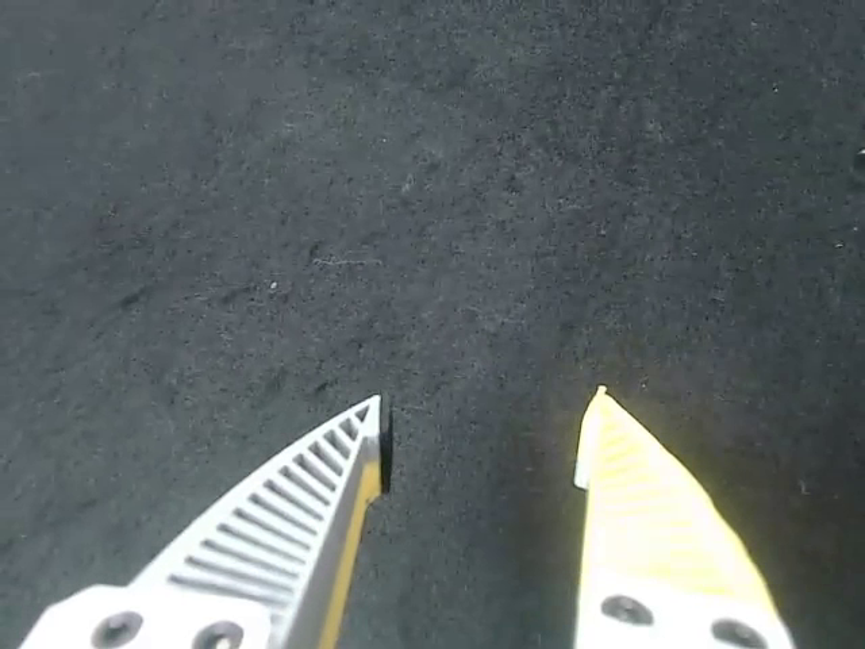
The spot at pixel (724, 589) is 3.5 in above the tabletop.
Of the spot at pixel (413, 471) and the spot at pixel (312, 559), the spot at pixel (312, 559) is higher.
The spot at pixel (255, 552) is 3.3 in above the tabletop.
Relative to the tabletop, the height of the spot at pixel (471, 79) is 0.0 in.
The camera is 6.9 in above the tabletop.
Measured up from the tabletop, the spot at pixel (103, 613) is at 3.9 in.
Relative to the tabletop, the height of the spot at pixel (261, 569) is 3.4 in.
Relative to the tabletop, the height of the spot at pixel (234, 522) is 3.2 in.
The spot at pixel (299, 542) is 3.3 in above the tabletop.
